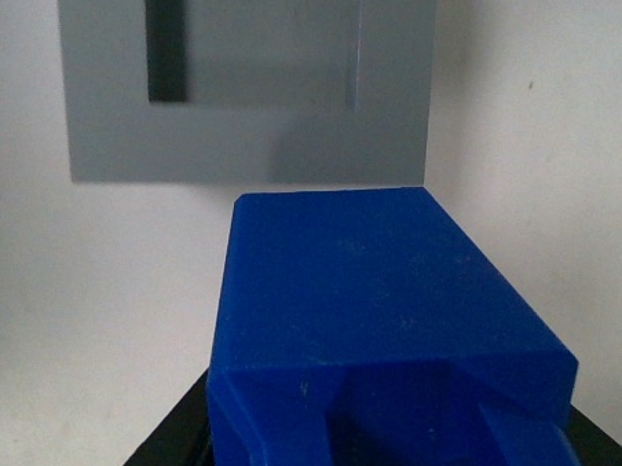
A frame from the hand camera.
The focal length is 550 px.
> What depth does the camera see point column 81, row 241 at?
0.217 m
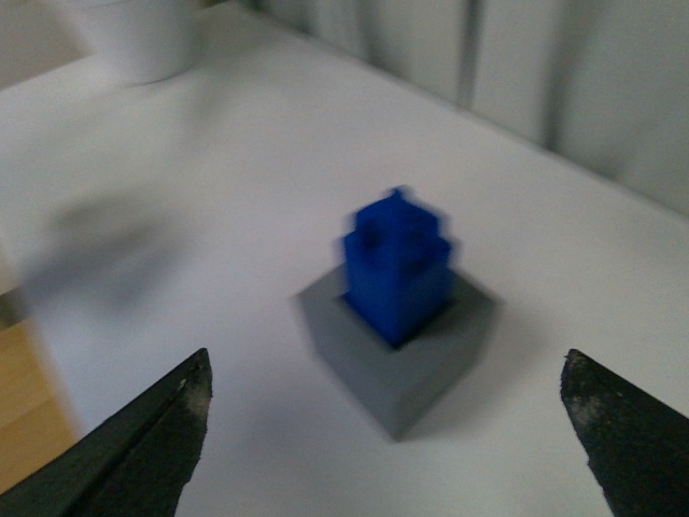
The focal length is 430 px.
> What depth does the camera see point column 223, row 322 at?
0.354 m
